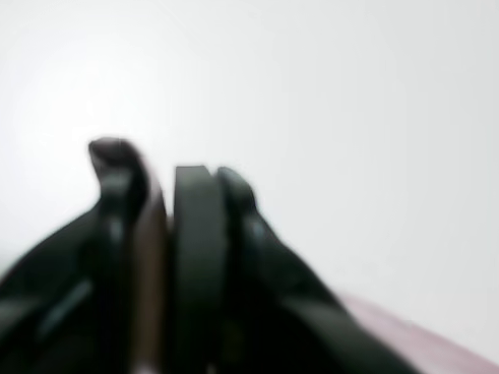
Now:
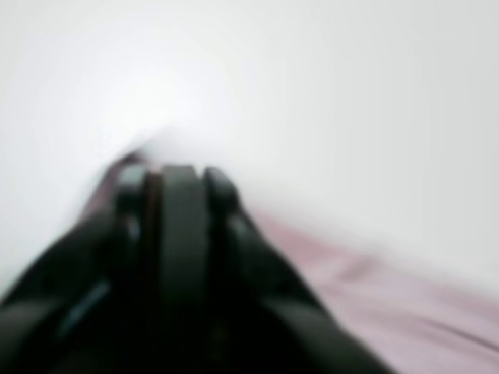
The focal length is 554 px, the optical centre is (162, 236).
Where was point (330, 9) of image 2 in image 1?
[168, 67]
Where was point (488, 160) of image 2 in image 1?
[359, 212]
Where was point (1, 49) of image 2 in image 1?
out of view
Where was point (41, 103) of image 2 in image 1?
out of view
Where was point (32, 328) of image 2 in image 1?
on the gripper
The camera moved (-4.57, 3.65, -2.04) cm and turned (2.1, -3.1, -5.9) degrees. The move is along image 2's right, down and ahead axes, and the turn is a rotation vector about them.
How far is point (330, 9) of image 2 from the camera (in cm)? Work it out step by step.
Same point in image 1: (168, 67)
Lens distortion: small
With the camera's turn undone = (168, 67) rotated by (-2.1, 3.1, 5.9) degrees = (214, 92)
Disparity in x = 214 - 330 = -116 px
Pixels from centre = 214 - 162 = 52 px
Depth = (focal length * move right - pixels from centre * move ahead) / disparity = (554 * (-4.57) - 52 * (-2.04)) / (-116) = (-2531.78 - (-106.08)) / (-116) = -2425.7 / (-116) = 20.9 cm
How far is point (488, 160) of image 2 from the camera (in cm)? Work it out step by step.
Same point in image 1: (359, 212)
Lens distortion: small
With the camera's turn undone = (359, 212) rotated by (-2.1, 3.1, 5.9) degrees = (394, 254)
Disparity in x = 394 - 488 = -94 px
Pixels from centre = 394 - 162 = 232 px
Depth = (focal length * move right - pixels from centre * move ahead) / disparity = (554 * (-4.57) - 232 * (-2.04)) / (-94) = (-2531.78 - (-473.28)) / (-94) = -2058.5 / (-94) = 21.9 cm
